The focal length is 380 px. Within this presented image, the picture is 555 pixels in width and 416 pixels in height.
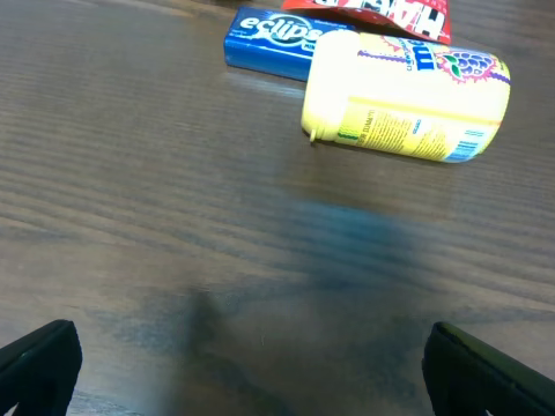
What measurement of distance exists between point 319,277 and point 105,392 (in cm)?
10.9

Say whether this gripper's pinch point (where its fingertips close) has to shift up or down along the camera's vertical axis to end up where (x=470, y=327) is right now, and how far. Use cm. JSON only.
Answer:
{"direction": "down", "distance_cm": 2.2}

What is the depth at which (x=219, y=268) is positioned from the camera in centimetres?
18.4

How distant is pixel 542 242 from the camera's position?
0.204m

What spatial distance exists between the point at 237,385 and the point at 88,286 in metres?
0.085

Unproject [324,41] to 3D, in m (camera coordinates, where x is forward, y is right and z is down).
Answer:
(0.183, 0.022, -0.081)

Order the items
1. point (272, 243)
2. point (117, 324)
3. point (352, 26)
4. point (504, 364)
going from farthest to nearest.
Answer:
point (352, 26) → point (272, 243) → point (117, 324) → point (504, 364)

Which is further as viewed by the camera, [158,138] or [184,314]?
[158,138]

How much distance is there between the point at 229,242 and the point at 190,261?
22 mm

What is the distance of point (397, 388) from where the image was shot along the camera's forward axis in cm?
16.6

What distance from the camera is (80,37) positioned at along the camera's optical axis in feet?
0.827

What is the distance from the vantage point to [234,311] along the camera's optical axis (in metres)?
0.175

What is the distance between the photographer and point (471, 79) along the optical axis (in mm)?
178

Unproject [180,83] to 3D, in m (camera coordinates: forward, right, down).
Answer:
(0.238, -0.063, -0.080)

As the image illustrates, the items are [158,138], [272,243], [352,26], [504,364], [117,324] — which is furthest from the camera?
[352,26]

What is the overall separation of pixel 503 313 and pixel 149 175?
19.2cm

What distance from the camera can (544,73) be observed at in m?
0.264

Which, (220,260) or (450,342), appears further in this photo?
(220,260)

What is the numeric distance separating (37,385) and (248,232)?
0.414ft

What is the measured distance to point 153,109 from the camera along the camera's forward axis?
227 millimetres

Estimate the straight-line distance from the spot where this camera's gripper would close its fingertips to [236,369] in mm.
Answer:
79

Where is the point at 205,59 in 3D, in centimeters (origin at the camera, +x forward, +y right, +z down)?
(24.9, -4.9, -10.0)

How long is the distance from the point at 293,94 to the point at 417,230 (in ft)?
0.367

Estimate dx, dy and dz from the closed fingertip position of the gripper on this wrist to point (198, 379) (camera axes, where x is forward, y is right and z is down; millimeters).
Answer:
(65, -27, 41)

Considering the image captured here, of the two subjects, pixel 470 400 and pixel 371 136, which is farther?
pixel 371 136

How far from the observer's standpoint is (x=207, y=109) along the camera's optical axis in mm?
230

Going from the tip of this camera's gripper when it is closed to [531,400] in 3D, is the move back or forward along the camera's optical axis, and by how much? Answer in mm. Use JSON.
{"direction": "back", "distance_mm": 31}
